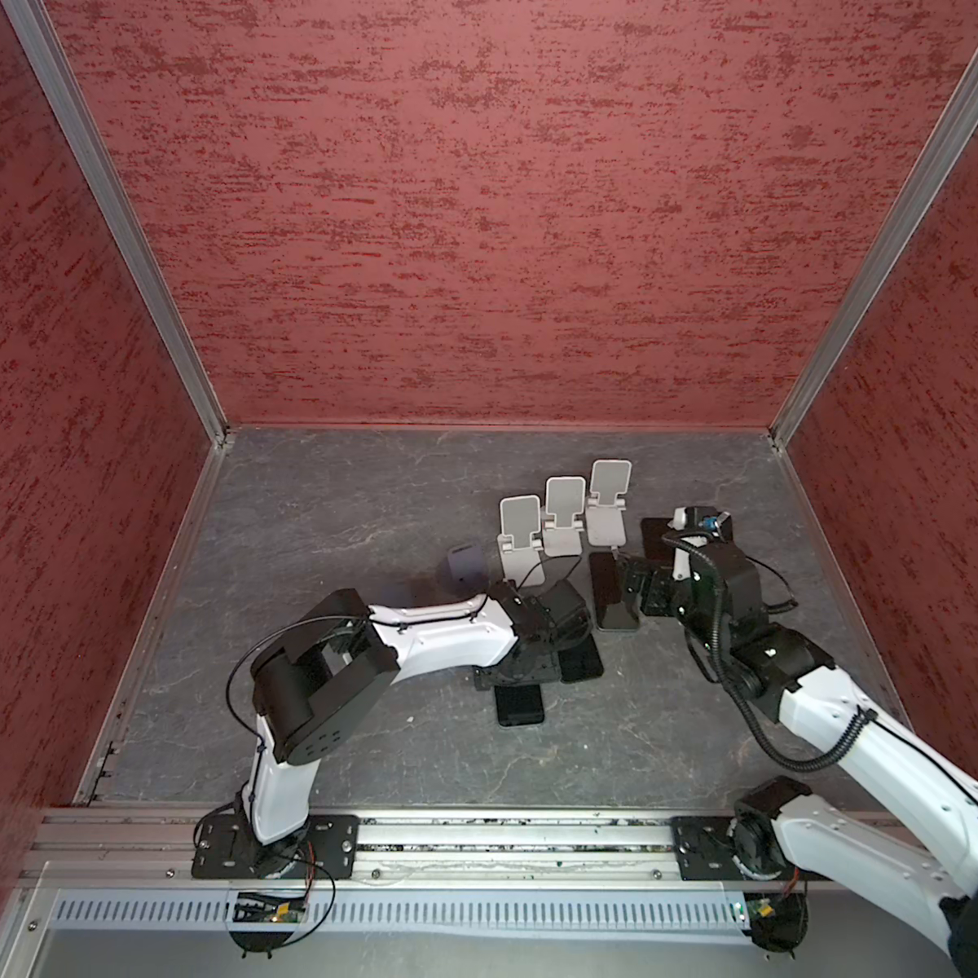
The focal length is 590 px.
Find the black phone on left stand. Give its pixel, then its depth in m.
(601, 594), 0.980 m
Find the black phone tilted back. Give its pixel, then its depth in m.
(591, 663), 0.904 m
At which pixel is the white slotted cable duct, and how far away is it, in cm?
(651, 910), 71.8 cm
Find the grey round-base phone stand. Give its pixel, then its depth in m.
(465, 564), 0.955 m
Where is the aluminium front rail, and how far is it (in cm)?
(121, 845), 76.7 cm
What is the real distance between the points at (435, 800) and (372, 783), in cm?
9.0
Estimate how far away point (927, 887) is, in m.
0.486
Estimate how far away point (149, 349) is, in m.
1.025
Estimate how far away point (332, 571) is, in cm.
102.2
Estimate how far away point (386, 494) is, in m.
1.128
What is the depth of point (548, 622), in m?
0.710
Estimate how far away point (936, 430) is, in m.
0.865
